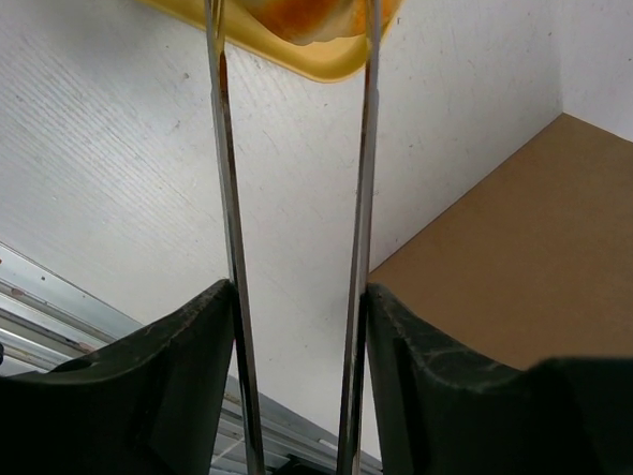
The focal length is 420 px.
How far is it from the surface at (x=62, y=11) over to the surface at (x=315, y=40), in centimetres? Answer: 11.6
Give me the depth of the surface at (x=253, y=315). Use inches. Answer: 14.3
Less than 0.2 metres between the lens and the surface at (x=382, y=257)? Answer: nope
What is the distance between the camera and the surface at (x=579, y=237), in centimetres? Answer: 32.3
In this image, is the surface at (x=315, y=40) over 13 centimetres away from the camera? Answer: yep
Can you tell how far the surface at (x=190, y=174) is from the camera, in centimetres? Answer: 26.1
